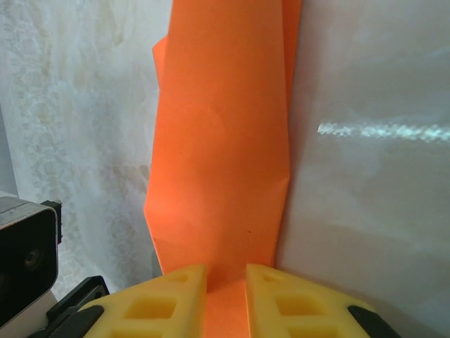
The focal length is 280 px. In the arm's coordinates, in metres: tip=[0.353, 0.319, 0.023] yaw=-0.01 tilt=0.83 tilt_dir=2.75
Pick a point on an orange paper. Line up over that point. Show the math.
Orange paper: pixel (214, 203)
Going straight down, the gripper lands at: (233, 273)
Error right in the image ≈ -0.006 m
Error up in the image ≈ 0.024 m
Image right, in the arm's axes = (cos(yaw), sin(yaw)) = (cos(-0.01), sin(-0.01)) = (1.000, -0.010)
Image up, in the arm's axes = (-sin(yaw), cos(yaw)) = (0.010, 1.000)
Move = error right × image right + error up × image up = -0.006 × (1.000, -0.010) + 0.024 × (0.010, 1.000) = (-0.006, 0.024) m
Target = tip + move = (0.353, 0.319) + (-0.006, 0.024) = (0.347, 0.343) m
Length of the move = √((-0.006)² + 0.024²) = 0.025 m
Lined up before moving (within 0.02 m)? 0.025 ≥ 0.02, so no
